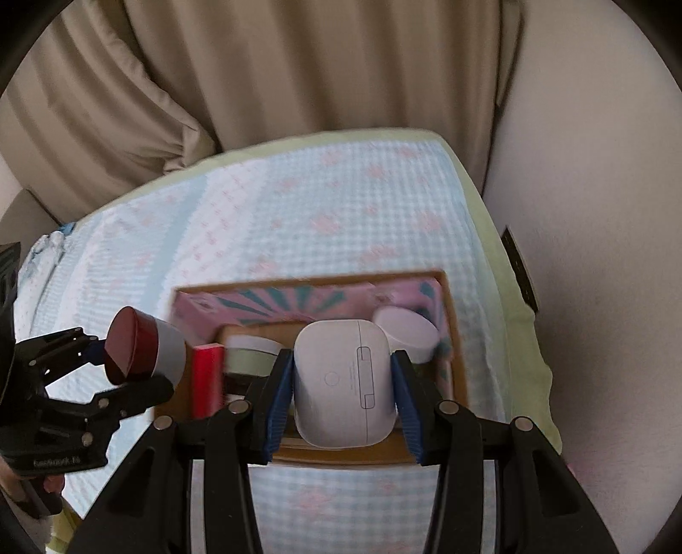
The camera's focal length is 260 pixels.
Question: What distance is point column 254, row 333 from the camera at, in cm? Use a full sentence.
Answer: The depth of point column 254, row 333 is 31.2 cm.

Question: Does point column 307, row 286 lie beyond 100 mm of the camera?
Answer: Yes.

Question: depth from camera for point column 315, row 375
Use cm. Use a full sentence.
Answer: The estimated depth of point column 315, row 375 from the camera is 10.6 cm.

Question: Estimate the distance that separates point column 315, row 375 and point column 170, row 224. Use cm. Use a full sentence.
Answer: A string stretched from point column 315, row 375 to point column 170, row 224 would measure 60.8 cm.

